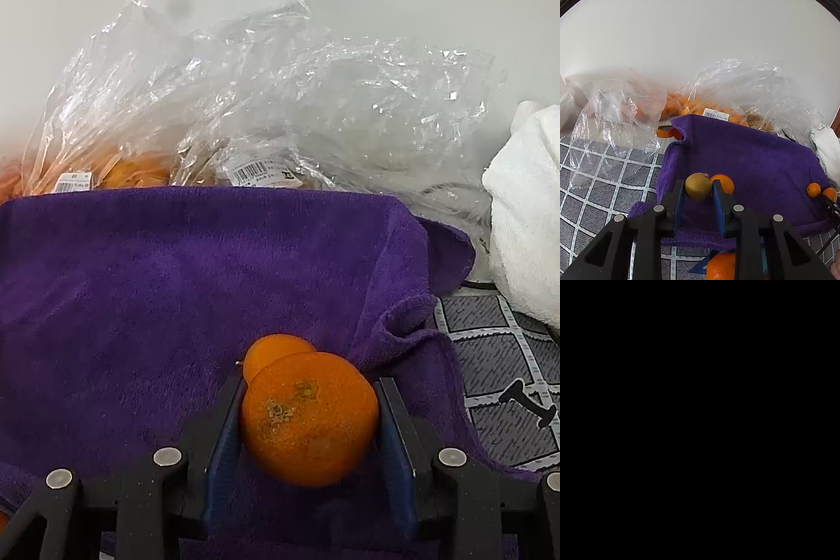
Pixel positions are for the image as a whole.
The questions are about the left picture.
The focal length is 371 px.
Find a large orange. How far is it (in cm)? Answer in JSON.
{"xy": [308, 418], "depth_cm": 9.2}
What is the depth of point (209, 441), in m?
0.08
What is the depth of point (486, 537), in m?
0.05
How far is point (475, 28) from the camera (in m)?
0.28
